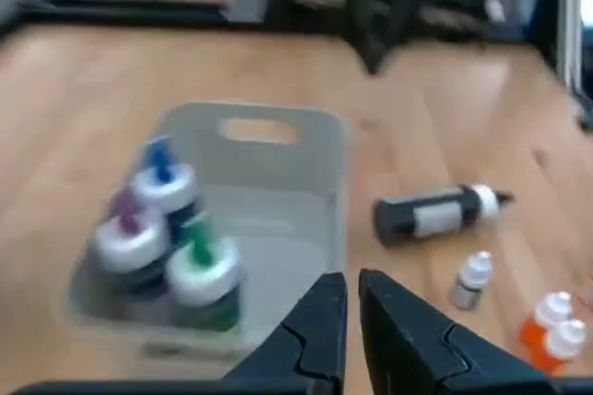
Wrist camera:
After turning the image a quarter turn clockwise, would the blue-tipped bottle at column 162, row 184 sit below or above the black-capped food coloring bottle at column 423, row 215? above
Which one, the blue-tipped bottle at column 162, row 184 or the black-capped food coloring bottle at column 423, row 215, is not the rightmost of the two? the blue-tipped bottle
